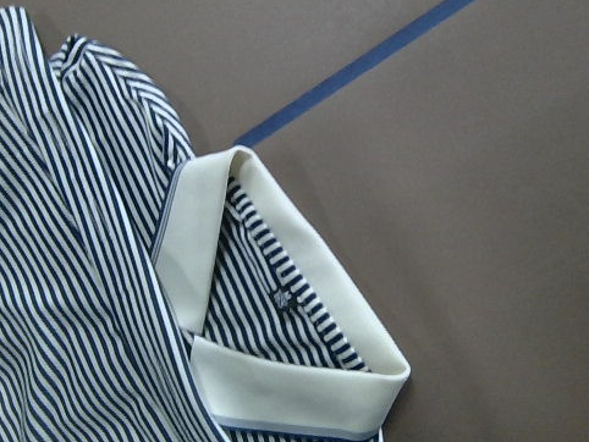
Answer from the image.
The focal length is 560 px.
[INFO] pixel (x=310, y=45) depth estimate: 34.4 centimetres
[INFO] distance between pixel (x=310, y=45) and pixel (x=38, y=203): 20.3 centimetres
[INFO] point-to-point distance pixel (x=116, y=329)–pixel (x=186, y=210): 8.5 centimetres
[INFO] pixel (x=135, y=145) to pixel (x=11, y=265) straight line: 11.6 centimetres
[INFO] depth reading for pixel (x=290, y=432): 31.8 centimetres
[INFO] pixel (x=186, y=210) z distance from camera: 34.1 centimetres
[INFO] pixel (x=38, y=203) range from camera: 37.1 centimetres
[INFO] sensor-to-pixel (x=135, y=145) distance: 35.6 centimetres
